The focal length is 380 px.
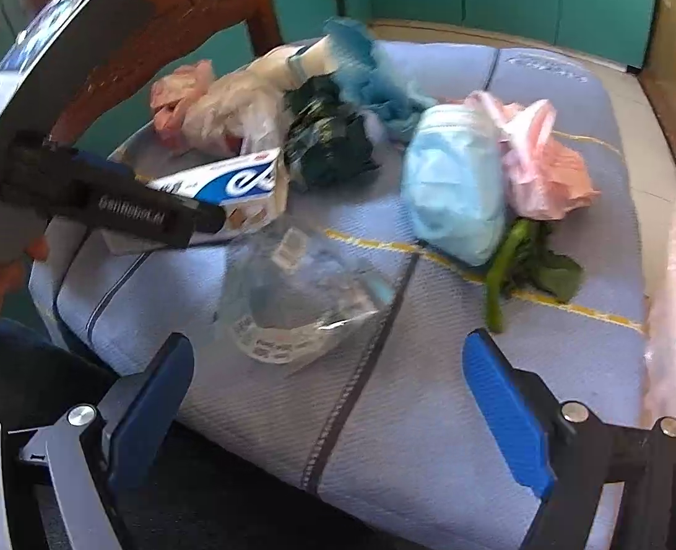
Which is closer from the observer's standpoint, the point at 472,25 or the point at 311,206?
the point at 311,206

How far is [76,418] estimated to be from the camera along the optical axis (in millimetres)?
67

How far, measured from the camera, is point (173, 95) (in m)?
0.262

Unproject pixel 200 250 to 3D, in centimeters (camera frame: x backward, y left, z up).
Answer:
(-22.2, 8.4, 1.4)

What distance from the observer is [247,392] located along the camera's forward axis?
0.540 ft

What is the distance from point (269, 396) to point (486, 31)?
1.688m

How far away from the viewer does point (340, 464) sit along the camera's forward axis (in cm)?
14.1

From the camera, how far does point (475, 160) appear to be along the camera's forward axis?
6.17 inches

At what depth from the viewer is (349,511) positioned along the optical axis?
0.452ft

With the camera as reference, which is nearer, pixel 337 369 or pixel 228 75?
pixel 337 369

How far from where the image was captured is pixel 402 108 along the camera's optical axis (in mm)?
219

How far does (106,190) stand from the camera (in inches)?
4.73

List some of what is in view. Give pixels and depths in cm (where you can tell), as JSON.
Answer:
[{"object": "clear plastic wrapper", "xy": [299, 290]}, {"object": "green vegetable stalk", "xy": [510, 266], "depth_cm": 16.2}, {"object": "pink plastic bag", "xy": [541, 166], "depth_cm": 14.2}]

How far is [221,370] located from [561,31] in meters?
1.700

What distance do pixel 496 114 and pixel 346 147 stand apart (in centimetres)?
8.9

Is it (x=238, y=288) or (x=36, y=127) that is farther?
(x=238, y=288)

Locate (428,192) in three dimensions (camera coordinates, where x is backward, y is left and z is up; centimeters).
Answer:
(-17.6, -4.4, 3.9)

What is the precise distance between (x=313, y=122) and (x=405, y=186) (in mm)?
73
